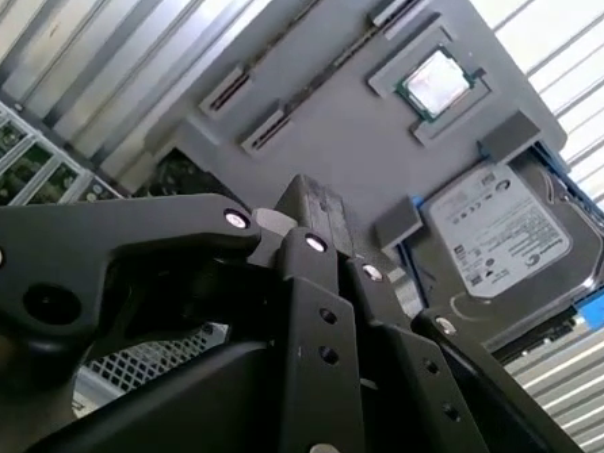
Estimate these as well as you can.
Question: What depth does the camera see the spot at (316, 164) at? [centimetres]
Answer: Approx. 37.3 centimeters

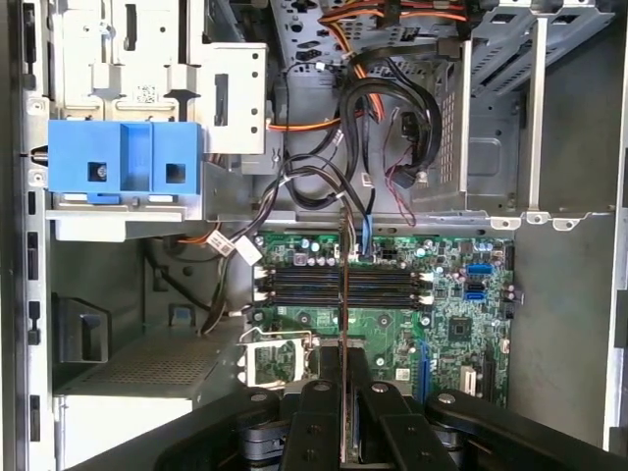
Question: What depth does the camera see the spot at (39, 390) at? [centimetres]
Answer: Approx. 21.9 centimeters

